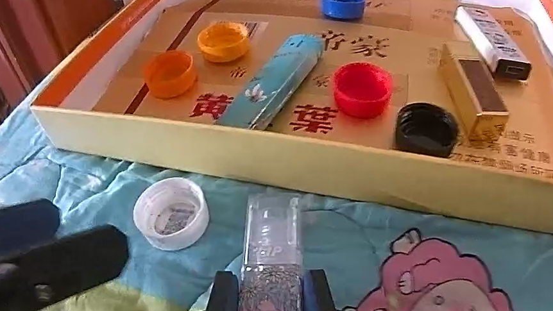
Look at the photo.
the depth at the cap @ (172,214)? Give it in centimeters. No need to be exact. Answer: Looks like 16 cm.
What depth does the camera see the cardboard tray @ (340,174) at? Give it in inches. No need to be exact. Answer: Around 6 in.
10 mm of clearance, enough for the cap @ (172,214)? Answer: Nope
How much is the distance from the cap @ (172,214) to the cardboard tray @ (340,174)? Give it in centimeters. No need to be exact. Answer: Close to 7 cm.
